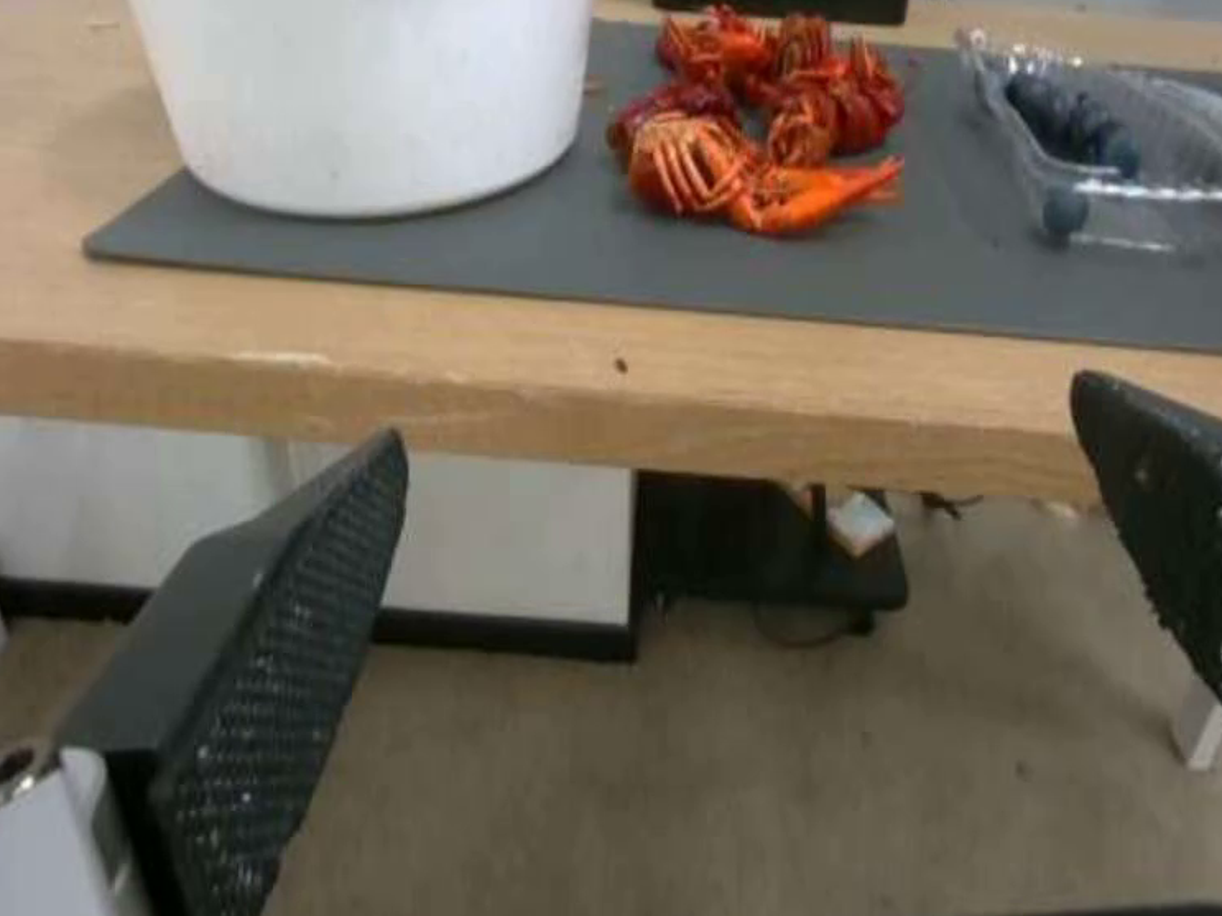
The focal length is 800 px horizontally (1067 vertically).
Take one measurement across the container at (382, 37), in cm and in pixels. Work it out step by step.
Real span: about 18.6 cm
Edge pixels: (142, 37), (587, 37)
Apparent span = 587 - 142 = 445 px
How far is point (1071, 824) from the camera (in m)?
1.05
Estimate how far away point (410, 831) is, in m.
1.01
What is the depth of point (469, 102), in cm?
33.1
